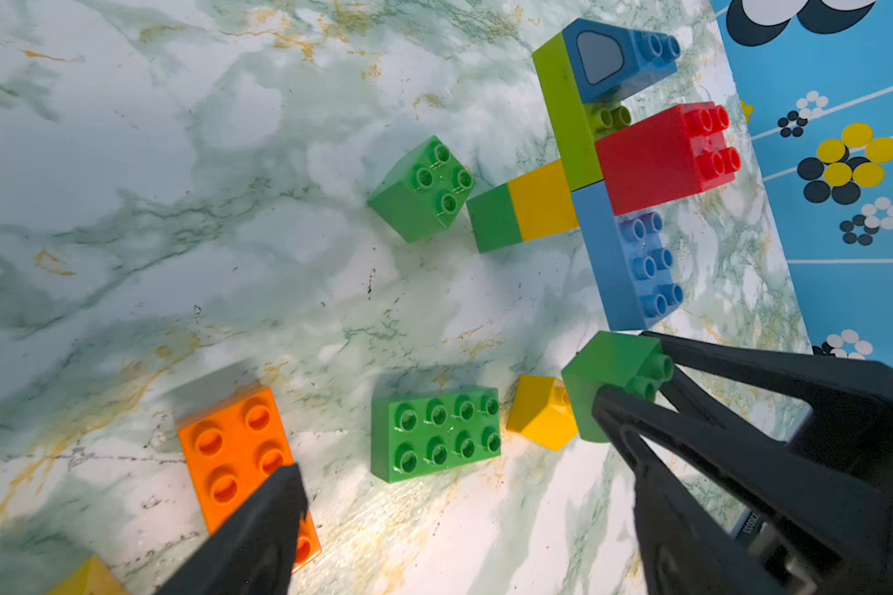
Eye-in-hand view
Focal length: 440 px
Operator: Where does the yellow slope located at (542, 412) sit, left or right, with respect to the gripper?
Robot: Right
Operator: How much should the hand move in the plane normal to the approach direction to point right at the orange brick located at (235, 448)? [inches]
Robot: Left: 3.2 inches, down: 1.8 inches
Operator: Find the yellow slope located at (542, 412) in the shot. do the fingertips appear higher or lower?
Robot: Lower
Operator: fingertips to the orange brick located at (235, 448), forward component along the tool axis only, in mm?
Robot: 47 millimetres
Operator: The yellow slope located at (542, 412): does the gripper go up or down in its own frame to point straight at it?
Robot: Down
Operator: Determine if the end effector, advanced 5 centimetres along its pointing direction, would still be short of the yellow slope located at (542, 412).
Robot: Yes
